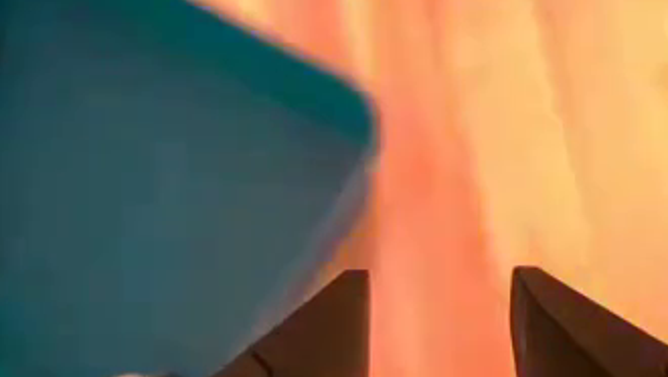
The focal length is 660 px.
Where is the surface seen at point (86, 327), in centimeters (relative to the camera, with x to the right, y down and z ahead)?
(-10.8, 6.1, 29.6)

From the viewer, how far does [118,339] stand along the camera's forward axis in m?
0.292

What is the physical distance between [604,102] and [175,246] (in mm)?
200

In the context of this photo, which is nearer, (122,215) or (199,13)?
(199,13)

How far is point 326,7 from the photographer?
1.035ft

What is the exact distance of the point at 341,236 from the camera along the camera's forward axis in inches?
10.68

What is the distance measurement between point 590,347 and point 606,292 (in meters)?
0.206

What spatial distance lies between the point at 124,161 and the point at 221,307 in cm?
8.4

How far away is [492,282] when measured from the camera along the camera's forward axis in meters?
0.270

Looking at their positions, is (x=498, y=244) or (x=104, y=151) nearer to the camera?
(x=498, y=244)

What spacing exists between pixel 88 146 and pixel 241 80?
0.079 meters

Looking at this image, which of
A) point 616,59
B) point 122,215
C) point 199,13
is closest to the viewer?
point 199,13

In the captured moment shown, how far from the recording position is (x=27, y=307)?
30.3 cm

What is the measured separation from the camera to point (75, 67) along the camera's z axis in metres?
0.329

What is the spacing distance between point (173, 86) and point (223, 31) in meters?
0.064

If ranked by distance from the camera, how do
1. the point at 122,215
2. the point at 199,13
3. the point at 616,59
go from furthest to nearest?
the point at 122,215 > the point at 616,59 > the point at 199,13

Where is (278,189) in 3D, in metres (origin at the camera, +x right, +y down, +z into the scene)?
(-0.024, 0.000, 0.296)

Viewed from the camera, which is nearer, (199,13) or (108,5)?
(199,13)

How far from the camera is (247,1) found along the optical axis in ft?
1.062

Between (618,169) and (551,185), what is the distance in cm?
2.9

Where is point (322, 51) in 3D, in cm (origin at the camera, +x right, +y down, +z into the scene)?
(-0.5, -6.4, 31.0)

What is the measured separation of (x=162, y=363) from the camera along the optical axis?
286 millimetres

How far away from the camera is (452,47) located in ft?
0.981
